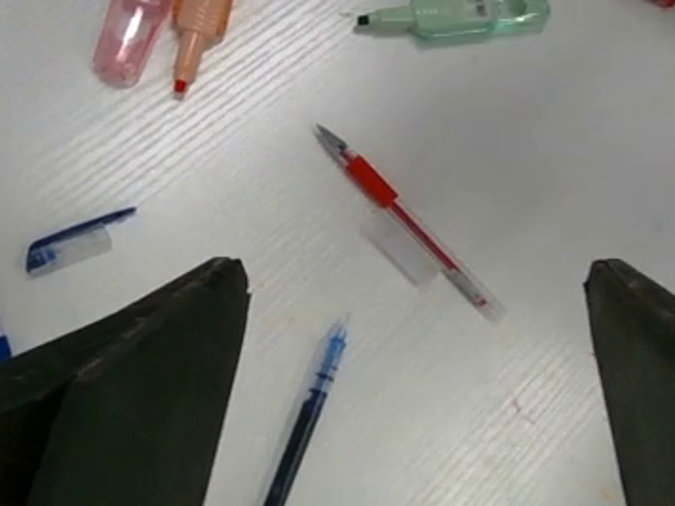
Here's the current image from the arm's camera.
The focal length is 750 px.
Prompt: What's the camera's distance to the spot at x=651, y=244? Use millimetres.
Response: 415 millimetres.

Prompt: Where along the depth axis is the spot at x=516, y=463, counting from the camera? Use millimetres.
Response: 380 millimetres.

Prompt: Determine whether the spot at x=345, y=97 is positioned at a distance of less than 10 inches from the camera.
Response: No.

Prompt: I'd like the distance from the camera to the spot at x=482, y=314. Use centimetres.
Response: 38.6 centimetres.

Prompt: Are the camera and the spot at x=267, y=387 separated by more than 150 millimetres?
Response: Yes.

